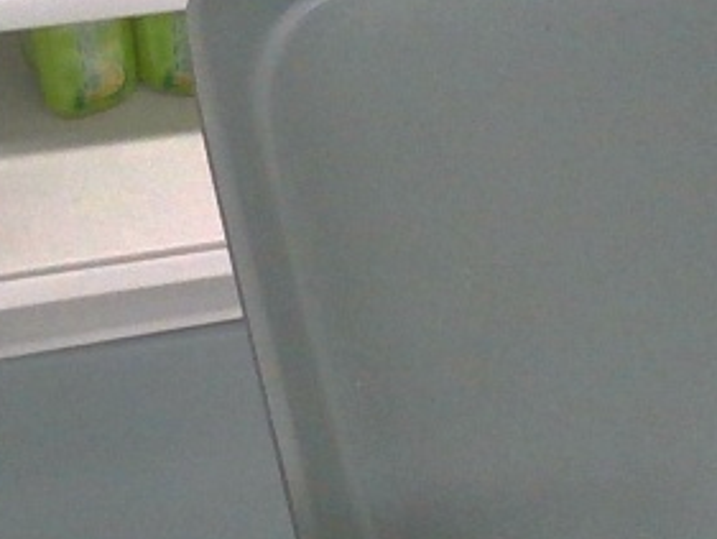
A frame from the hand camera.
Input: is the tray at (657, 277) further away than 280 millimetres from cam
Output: No
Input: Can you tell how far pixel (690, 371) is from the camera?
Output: Approx. 11.6 centimetres
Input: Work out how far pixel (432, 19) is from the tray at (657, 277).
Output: Approx. 4.8 centimetres
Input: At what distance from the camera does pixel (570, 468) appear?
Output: Approx. 10.7 centimetres
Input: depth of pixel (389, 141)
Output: Approx. 13.4 centimetres
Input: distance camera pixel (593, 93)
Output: Approx. 14.2 centimetres
